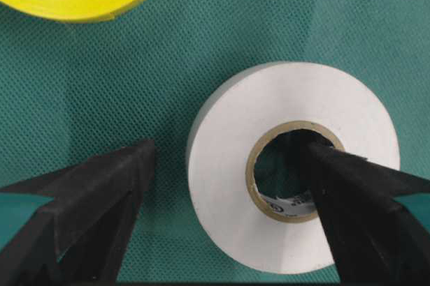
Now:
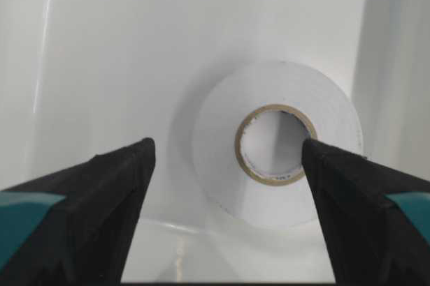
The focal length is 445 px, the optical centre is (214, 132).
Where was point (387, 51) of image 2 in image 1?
out of view
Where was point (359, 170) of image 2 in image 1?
on the gripper
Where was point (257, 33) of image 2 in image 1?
out of view
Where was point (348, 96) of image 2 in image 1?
out of view
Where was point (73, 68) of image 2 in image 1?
out of view
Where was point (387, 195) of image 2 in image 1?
on the gripper
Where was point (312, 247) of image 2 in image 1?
out of view
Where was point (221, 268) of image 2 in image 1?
out of view
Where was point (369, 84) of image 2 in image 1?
out of view
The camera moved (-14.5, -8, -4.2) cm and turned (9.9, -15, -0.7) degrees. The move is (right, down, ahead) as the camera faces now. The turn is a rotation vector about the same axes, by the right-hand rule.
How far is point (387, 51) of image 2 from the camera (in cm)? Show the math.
Same point in image 1: out of view, so can't triangulate
Estimated depth ≈ 20.9 cm
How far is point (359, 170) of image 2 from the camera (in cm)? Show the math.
Same point in image 1: it moves with the camera, so can't triangulate
Estimated depth ≈ 11.9 cm
